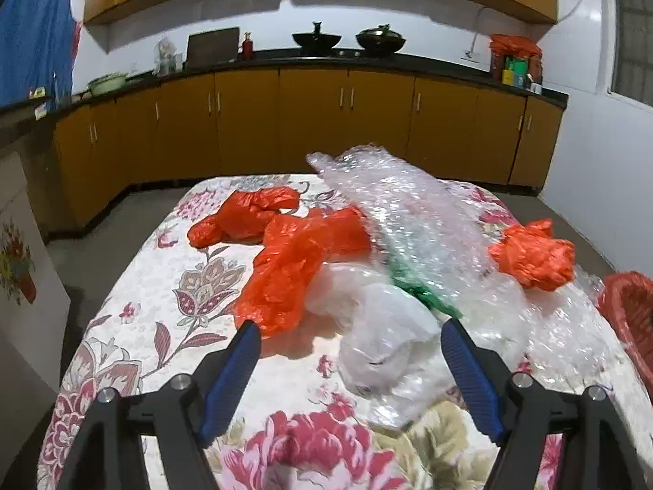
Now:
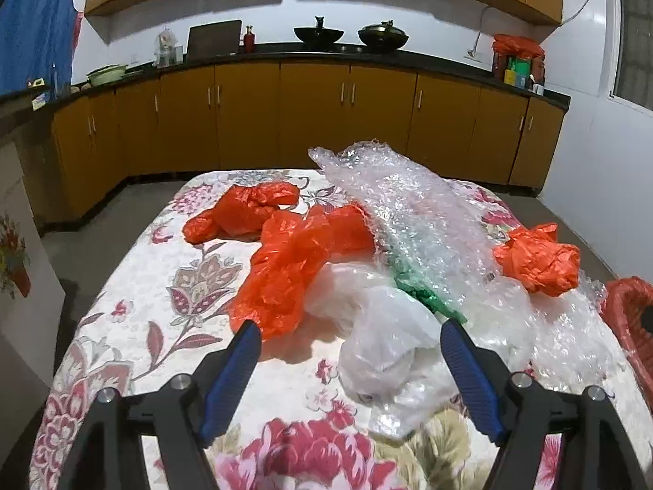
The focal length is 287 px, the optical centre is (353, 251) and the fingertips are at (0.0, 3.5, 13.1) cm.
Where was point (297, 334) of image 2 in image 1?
[298, 332]
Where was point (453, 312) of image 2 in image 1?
[448, 307]
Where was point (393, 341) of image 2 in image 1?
[388, 334]
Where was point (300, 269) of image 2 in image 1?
[299, 268]
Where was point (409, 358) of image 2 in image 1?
[405, 351]
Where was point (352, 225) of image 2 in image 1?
[350, 227]
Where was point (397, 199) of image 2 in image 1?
[393, 200]
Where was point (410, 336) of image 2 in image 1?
[407, 330]
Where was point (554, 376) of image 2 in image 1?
[550, 369]
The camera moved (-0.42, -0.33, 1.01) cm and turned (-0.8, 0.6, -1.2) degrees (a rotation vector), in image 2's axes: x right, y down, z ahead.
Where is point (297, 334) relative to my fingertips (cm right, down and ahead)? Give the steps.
In image 1: (298, 332)
Lens distortion: small
Without the rotation = (298, 332) rotated by (0.8, -0.6, 1.2) degrees = (293, 327)
Disparity in y = 327 - 334 = -7 px, too small to triangulate
Depth by eye ~ 21.4 cm
Right of the camera ~ -4.3 cm
Down from the camera ~ 6.5 cm
Offset = (right, down, depth) - fingertips = (-4.3, 6.5, 21.4) - (0.0, 3.5, 13.1) = (-4.3, 3.0, 8.3) cm
Between the fingers? no
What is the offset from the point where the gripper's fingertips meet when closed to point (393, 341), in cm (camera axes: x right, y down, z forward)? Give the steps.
In image 1: (388, 334)
Lens distortion: too large to triangulate
Depth by eye ~ 16.2 cm
Right of the camera ~ 2.4 cm
Down from the camera ~ 5.3 cm
Offset = (right, down, depth) - fingertips = (2.4, 5.3, 16.2) - (0.0, 3.5, 13.1) = (2.4, 1.8, 3.1) cm
Between the fingers? no
